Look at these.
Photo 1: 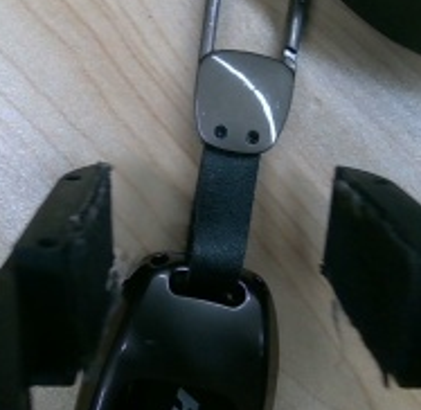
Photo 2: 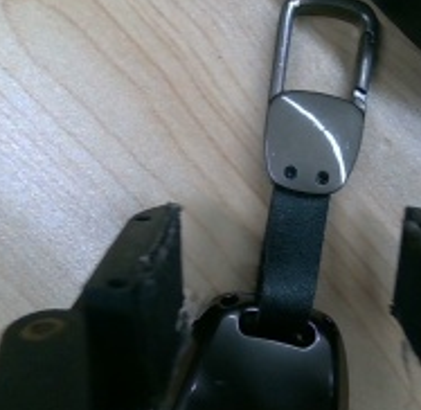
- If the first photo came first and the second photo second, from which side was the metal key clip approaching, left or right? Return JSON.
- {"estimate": "left"}
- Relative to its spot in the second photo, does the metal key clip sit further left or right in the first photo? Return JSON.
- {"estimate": "left"}
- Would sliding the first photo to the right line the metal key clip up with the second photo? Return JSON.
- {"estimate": "yes"}
